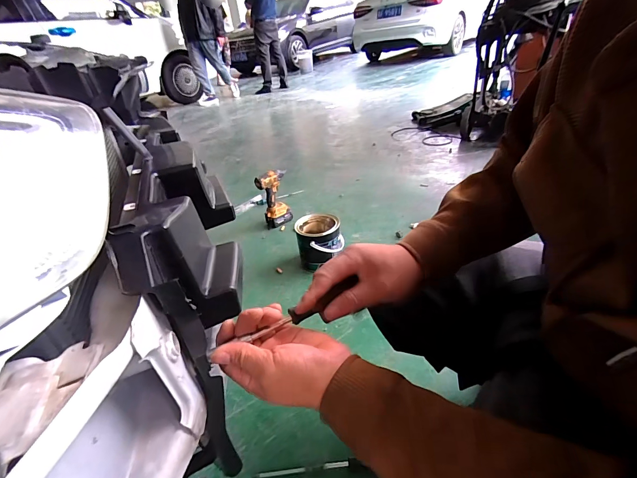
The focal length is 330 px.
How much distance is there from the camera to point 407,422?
0.873ft

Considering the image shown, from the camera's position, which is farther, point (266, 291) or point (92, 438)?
point (266, 291)

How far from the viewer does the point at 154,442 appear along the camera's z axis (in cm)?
28.4

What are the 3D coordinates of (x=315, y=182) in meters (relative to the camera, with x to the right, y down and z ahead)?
(-0.017, -0.316, 1.803)

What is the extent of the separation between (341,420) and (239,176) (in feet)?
6.008

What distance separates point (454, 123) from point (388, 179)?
0.857 metres

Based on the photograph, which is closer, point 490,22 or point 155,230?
point 155,230

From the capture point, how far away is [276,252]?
1290 millimetres

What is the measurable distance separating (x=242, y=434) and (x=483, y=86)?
2193mm

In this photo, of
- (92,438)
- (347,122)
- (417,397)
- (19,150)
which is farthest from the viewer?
(347,122)

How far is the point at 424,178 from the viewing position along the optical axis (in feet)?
5.533

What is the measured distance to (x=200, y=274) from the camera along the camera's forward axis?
0.482m

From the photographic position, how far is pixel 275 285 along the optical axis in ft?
3.625

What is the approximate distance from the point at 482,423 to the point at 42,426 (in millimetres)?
322

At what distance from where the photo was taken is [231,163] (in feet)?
7.238

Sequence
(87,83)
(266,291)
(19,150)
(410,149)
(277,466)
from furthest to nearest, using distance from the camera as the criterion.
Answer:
(410,149) → (266,291) → (277,466) → (87,83) → (19,150)

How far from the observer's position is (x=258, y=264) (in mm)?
1208

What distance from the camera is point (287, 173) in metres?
2.011

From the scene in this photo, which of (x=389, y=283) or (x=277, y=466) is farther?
(x=277, y=466)

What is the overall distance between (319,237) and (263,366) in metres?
0.796

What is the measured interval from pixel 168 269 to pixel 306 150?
2.071 meters

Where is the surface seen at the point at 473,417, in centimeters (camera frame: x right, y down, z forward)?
(13.5, 15.5, 28.4)

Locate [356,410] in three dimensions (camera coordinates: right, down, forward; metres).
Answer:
(0.032, 0.146, 0.276)
